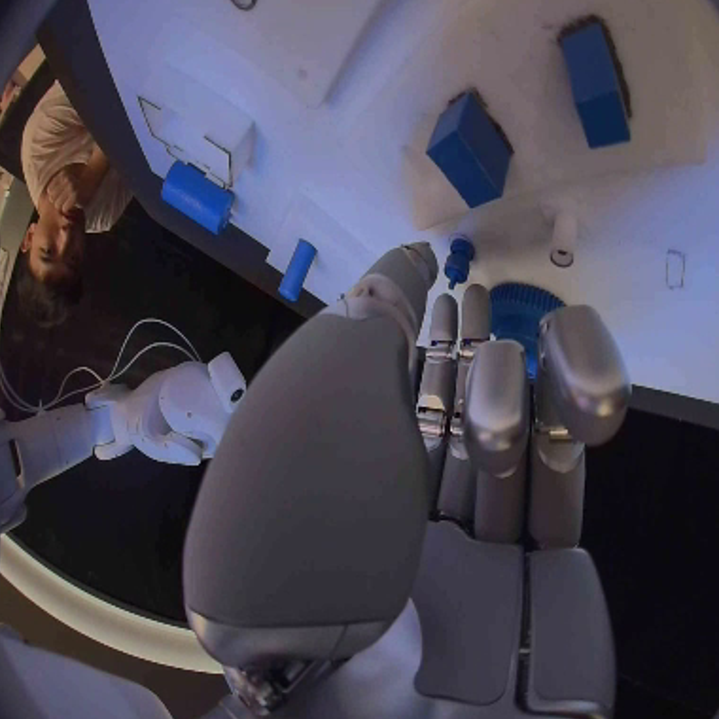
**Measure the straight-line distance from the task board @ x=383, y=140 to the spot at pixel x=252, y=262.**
15.4 in

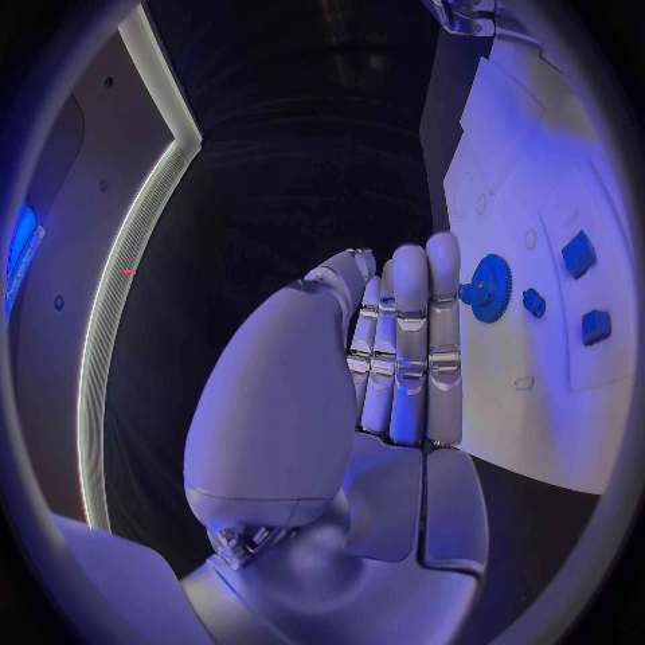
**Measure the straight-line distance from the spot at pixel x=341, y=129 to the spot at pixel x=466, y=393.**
44.5 in

